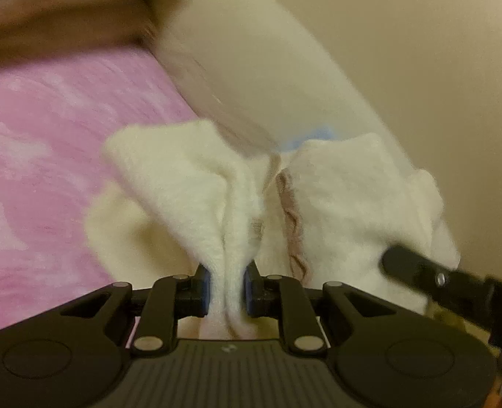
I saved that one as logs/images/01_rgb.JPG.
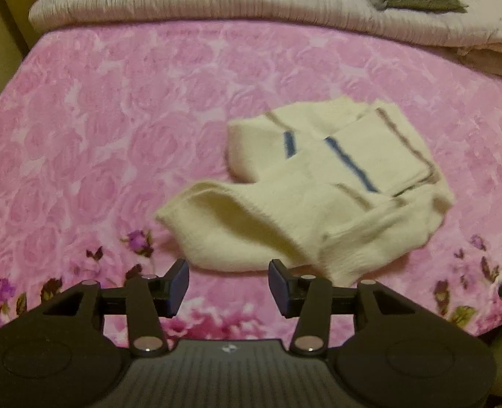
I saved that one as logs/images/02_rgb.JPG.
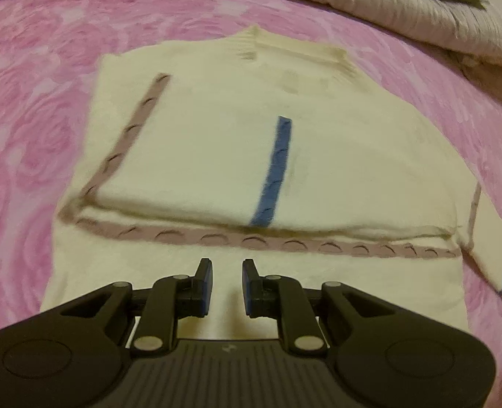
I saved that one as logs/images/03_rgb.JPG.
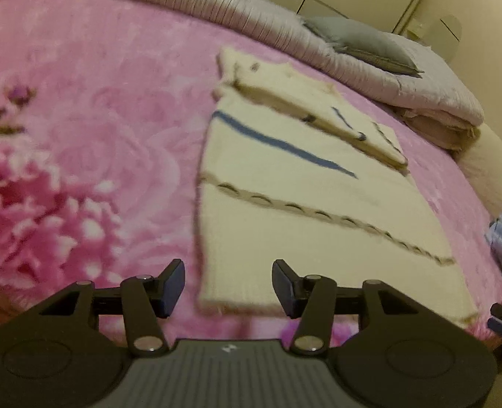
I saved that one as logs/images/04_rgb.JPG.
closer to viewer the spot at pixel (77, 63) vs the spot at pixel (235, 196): The spot at pixel (235, 196).
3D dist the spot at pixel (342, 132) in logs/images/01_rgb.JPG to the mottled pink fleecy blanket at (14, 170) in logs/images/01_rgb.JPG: 0.567 metres.
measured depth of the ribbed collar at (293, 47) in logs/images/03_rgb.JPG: 0.341 metres.
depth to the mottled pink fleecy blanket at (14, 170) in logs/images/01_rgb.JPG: 0.288 metres.
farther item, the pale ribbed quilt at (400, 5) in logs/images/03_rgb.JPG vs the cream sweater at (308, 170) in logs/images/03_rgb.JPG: The pale ribbed quilt.
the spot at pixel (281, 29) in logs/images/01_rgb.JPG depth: 0.493 metres.
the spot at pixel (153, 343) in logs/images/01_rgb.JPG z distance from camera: 0.061 metres.
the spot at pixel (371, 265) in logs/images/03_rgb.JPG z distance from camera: 0.245 metres.
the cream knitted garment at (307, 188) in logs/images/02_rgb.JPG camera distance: 0.365 metres.
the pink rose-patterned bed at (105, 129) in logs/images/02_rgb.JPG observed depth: 0.469 metres.
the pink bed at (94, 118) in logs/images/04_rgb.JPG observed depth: 0.250 metres.
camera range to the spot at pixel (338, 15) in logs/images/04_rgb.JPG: 1.685 metres.
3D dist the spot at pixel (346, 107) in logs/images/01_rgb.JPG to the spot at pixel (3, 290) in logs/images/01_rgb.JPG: 0.636 metres.
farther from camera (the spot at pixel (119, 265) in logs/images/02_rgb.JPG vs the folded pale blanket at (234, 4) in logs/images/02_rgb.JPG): The folded pale blanket at (234, 4) in logs/images/02_rgb.JPG.
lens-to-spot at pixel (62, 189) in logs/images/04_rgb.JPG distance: 0.181 metres.
